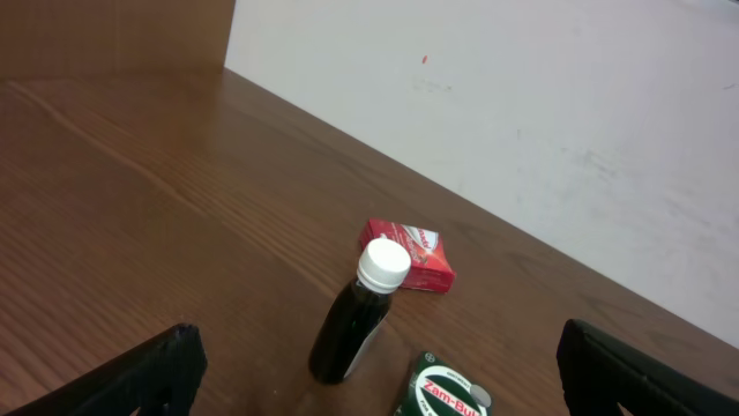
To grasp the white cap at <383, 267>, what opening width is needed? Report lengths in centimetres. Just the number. 2.9
